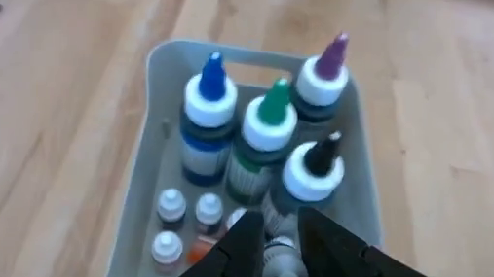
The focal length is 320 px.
the white cap at (167, 247) camera range: 0.18m
the small bottle at (260, 150) depth value: 0.17m
the white cap at (167, 247) - width: 0.02m
